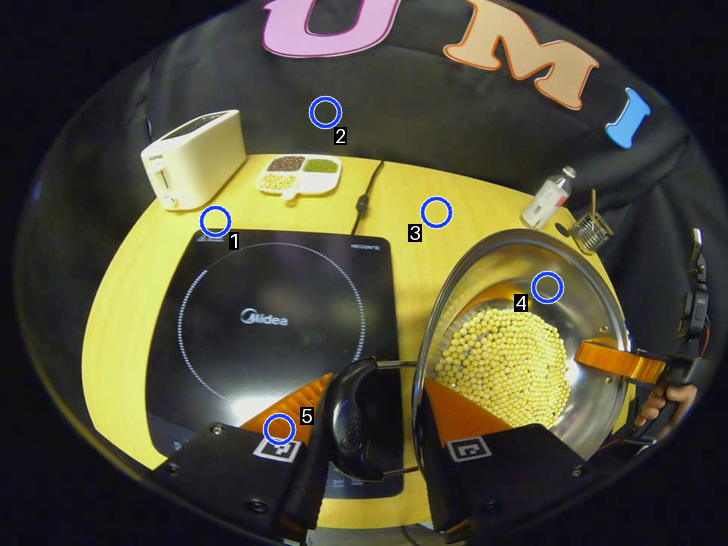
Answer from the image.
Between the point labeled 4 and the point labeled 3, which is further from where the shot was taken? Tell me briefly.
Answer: The point labeled 3, by depth.
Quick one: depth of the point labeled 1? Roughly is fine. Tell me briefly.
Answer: Roughly 34 cm from the viewpoint.
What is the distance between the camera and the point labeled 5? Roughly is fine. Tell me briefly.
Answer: The point labeled 5 sits about 8 cm away.
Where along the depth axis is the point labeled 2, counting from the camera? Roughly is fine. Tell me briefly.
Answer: Somewhere near 38 cm.
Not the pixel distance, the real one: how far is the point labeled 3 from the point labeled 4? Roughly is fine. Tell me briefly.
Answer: Roughly 27 cm.
